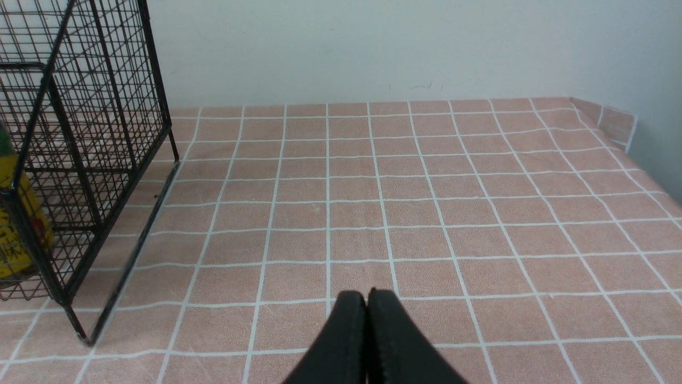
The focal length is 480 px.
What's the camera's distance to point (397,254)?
37.1cm
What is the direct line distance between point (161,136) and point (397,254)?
26.0cm
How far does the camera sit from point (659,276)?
35.0cm
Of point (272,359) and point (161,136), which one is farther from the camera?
Point (161,136)
